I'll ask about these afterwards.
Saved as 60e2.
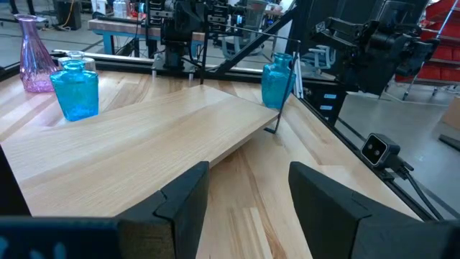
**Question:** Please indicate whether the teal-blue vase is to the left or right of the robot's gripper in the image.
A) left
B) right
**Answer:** A)

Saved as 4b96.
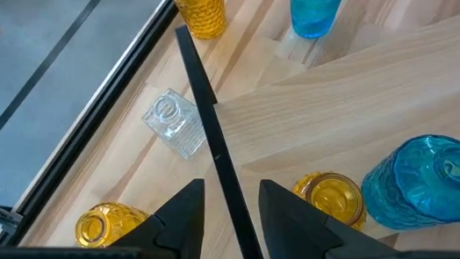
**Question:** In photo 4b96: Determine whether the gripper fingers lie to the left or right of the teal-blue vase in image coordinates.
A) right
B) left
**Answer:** B)

